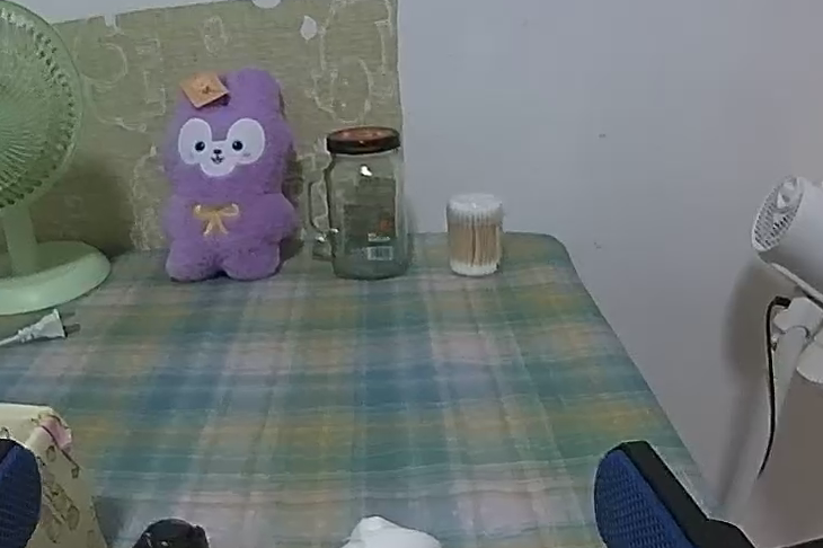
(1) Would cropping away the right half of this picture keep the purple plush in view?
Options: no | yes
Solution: yes
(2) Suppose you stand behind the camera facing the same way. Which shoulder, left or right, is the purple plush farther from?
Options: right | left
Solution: right
